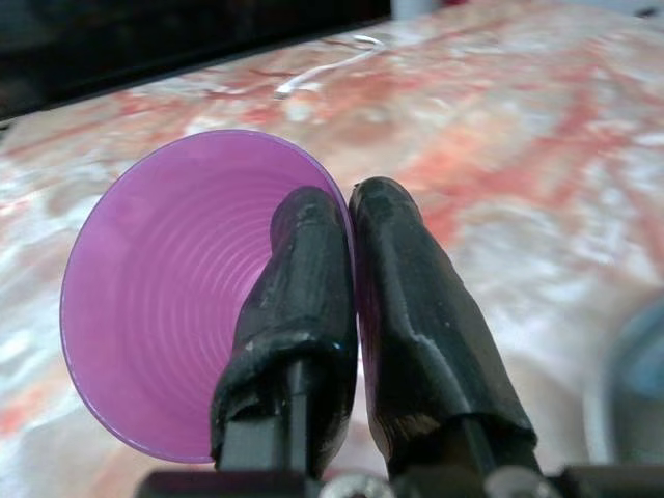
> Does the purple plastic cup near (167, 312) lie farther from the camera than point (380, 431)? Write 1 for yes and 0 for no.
1
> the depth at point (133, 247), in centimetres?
11.9 cm
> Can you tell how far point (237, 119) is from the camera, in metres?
0.505 m
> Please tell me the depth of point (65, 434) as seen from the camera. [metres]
0.220 m
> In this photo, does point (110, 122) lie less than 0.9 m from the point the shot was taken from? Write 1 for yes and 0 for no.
1
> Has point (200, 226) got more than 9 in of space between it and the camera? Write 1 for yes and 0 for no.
0
